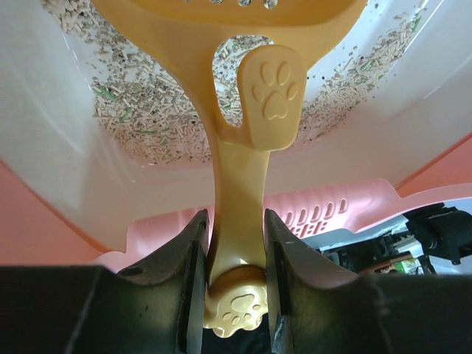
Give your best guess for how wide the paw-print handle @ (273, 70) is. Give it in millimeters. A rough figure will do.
20mm

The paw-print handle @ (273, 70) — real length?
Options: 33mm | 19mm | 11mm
33mm

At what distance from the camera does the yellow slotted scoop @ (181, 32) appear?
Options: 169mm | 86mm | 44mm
86mm

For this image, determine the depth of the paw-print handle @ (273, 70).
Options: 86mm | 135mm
86mm

